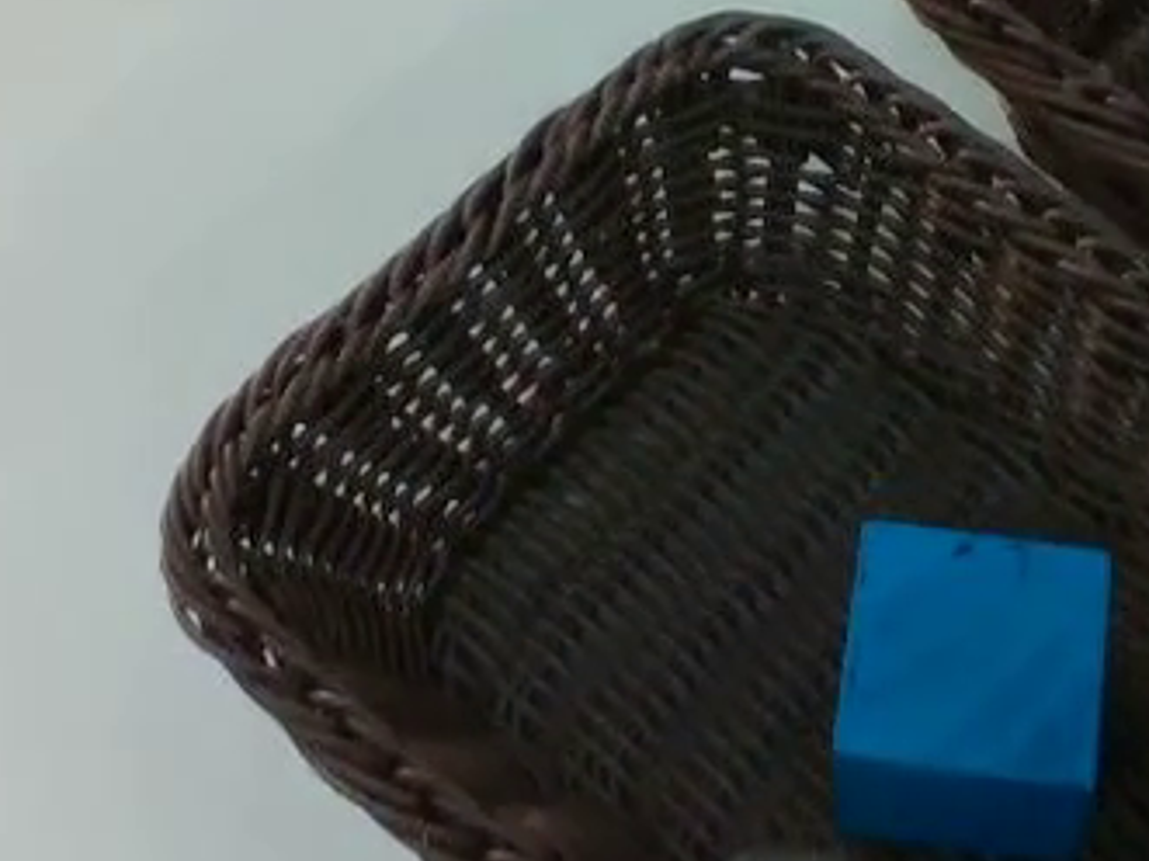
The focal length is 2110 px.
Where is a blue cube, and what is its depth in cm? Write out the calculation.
Pixel: (973, 689)
Edge pixels: (954, 848), (993, 535)
Span in pixels = √((993 - 954)² + (848 - 535)²) = 315 px
True span ≈ 6.5 cm
Distance = focal length · true span / span in pixels = 2110 · 6.5 / 315 = 43.5 cm
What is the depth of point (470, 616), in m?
0.47
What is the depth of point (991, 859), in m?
0.43
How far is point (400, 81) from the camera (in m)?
0.56
